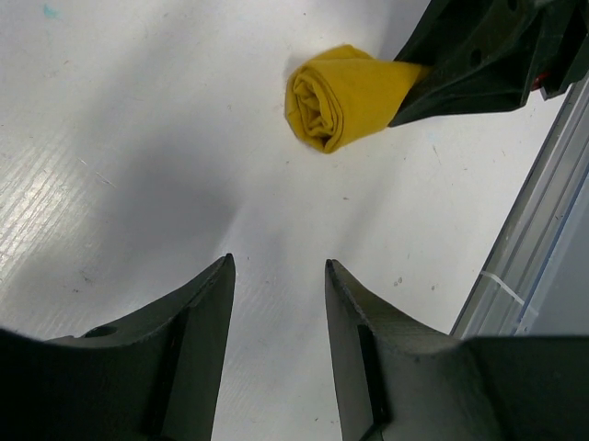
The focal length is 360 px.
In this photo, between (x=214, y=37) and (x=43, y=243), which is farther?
(x=214, y=37)

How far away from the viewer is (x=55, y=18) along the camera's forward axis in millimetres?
167

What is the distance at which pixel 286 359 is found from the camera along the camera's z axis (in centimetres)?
24.4

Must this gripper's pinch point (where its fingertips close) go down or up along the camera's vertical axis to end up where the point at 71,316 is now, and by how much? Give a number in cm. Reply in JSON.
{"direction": "down", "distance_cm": 3.0}

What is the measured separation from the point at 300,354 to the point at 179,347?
18.3 cm

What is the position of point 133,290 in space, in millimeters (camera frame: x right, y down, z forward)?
(-86, 37, 195)

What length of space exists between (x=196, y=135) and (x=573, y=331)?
0.471 m

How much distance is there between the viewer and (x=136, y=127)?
0.187 metres

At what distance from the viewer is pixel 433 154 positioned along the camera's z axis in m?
0.287

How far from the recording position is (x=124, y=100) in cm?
18.3

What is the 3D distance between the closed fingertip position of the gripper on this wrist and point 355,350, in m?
0.075

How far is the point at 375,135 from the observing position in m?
0.259

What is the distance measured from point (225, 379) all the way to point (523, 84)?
0.779ft

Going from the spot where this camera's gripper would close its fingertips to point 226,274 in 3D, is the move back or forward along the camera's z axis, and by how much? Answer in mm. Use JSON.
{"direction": "back", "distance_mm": 20}

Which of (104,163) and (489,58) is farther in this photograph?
(104,163)

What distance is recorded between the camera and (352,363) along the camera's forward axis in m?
0.081

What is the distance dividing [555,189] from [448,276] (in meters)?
0.170

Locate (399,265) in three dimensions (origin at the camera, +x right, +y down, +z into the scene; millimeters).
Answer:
(84, 33, 283)

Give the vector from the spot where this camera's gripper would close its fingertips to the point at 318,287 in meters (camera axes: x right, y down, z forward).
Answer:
(0.024, 0.027, 0.101)

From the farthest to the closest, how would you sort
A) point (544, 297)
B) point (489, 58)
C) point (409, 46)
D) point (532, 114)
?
point (544, 297), point (532, 114), point (409, 46), point (489, 58)

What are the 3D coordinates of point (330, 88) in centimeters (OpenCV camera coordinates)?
(2.1, -7.3, 19.6)

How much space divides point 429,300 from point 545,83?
181mm

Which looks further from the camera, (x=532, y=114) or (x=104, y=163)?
(x=532, y=114)

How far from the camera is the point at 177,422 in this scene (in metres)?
0.080

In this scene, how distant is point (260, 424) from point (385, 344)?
8.38 inches

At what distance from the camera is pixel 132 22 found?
18.2 centimetres

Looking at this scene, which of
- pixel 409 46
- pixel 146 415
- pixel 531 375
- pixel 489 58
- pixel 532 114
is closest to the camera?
pixel 531 375
